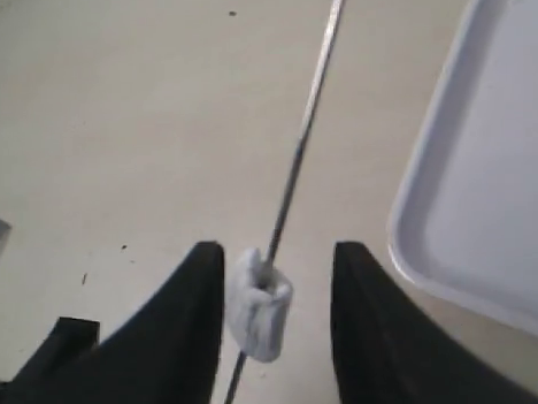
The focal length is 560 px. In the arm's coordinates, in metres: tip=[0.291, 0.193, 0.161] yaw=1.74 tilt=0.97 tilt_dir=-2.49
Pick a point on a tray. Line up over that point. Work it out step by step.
Tray: at (520, 223)
Spot straight below the gripper: (501, 358)
Error right in the picture: about 0.018 m
Error up in the picture: about 0.061 m
Picture right, in the arm's axes = (cos(yaw), sin(yaw)) = (cos(1.74), sin(1.74)) = (-0.168, 0.986)
Picture up, in the arm's axes = (-sin(yaw), cos(yaw)) = (-0.986, -0.168)
Move = error right * picture right + error up * picture up = 0.018 * (-0.168, 0.986) + 0.061 * (-0.986, -0.168) = (-0.063, 0.007) m
Goal = tip + move = (0.291, 0.193) + (-0.063, 0.007) = (0.228, 0.200) m
Distance to move = sqrt((-0.063)^2 + 0.007^2) = 0.063 m
Lined up already (within 0.02 m)? 0.063 >= 0.02, so no
